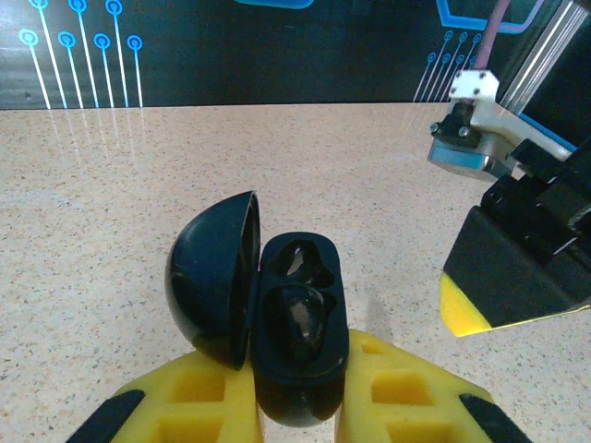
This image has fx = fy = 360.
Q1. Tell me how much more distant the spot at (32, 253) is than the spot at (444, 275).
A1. 11.3 centimetres

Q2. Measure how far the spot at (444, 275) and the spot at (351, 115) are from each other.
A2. 46.6 centimetres

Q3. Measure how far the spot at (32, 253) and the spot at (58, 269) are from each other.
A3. 3.0 centimetres

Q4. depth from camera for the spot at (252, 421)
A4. 5.7 centimetres

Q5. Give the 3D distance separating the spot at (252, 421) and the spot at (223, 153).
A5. 42.7 centimetres

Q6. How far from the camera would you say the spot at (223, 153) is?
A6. 45.9 centimetres

